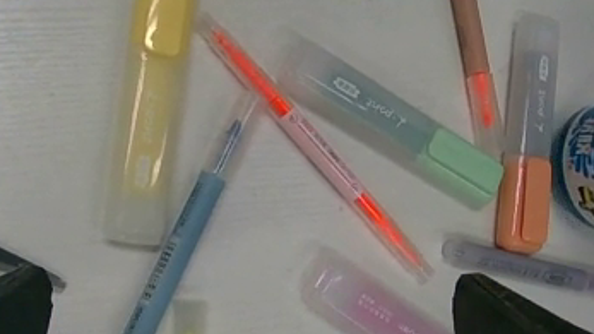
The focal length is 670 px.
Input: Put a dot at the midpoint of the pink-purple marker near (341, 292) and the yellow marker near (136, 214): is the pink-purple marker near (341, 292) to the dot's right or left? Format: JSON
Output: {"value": "right"}
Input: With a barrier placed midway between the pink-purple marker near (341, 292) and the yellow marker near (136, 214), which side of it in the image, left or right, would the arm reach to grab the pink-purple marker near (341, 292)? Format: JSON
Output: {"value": "right"}
